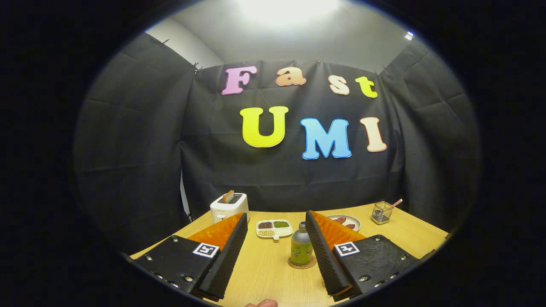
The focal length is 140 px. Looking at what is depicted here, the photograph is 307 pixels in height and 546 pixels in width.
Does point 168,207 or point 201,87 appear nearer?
point 168,207

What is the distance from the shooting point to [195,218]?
0.813 meters

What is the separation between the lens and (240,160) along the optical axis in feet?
2.671

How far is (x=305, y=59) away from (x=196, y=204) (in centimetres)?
152.9

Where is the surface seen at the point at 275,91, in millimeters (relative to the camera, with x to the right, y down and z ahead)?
(-15, -516, 838)

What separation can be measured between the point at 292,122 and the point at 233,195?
582mm

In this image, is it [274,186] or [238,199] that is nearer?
[238,199]

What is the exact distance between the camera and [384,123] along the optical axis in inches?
31.82

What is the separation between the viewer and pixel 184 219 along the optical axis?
2.413 ft

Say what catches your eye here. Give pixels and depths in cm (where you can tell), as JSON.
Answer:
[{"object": "wooden table", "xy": [264, 273]}, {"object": "juice bottle", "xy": [301, 248], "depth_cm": 27.1}]

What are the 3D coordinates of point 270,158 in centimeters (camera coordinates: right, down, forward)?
(-4.0, -0.1, 81.2)

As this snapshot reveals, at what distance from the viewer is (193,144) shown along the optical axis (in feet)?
2.671

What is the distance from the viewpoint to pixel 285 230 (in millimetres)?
513

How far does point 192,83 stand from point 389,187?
181.2cm

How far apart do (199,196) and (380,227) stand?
1.051 metres

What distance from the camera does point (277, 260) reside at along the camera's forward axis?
1.069 ft

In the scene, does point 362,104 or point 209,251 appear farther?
point 362,104

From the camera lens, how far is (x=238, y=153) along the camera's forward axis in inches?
32.06
